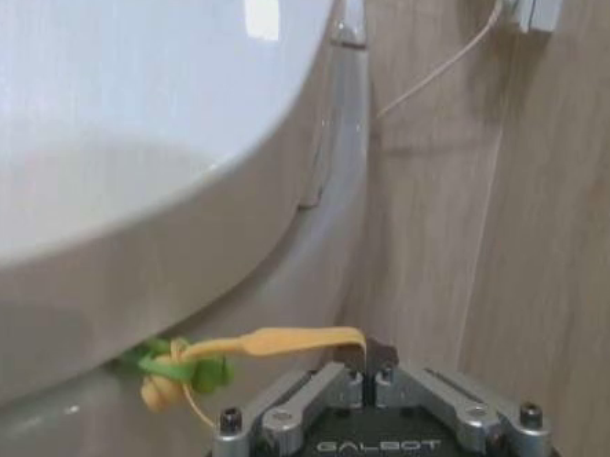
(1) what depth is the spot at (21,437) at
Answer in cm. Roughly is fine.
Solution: Roughly 16cm
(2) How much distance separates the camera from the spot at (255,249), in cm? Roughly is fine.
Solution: Roughly 27cm
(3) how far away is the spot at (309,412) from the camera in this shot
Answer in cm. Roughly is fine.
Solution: Roughly 13cm
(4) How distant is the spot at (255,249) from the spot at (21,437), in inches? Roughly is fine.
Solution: Roughly 5in
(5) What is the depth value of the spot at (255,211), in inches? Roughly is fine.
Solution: Roughly 10in
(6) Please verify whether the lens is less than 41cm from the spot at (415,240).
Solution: No
